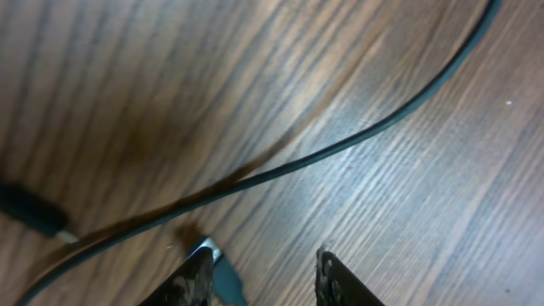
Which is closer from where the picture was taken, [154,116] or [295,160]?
[154,116]

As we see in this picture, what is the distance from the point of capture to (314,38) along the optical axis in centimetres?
13.0

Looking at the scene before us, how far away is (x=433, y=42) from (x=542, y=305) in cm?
23.4

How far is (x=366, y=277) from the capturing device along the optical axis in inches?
6.98

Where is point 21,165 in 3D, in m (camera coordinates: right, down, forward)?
(-0.096, 0.005, 0.115)

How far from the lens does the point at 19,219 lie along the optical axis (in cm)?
11.9

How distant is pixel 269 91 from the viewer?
5.19 inches

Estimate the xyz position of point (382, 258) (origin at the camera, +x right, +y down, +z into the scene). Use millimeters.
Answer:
(64, 61, 176)

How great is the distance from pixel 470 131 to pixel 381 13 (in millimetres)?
84

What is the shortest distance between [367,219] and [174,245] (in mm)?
100

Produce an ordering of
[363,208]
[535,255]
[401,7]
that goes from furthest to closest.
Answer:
[535,255] → [363,208] → [401,7]

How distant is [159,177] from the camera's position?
5.11 inches

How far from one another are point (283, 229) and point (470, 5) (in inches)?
5.51

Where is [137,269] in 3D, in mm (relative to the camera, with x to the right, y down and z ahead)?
(-62, 54, 139)

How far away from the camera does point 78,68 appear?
0.11 meters

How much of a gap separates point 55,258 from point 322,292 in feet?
0.38

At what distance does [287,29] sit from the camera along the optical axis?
0.414 feet

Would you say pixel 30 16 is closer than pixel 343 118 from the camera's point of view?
Yes

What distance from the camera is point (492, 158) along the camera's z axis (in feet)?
0.58

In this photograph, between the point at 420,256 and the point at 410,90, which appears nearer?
the point at 410,90

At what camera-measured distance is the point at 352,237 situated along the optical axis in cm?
16.6

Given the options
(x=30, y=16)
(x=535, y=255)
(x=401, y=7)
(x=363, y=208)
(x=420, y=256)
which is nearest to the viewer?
(x=30, y=16)
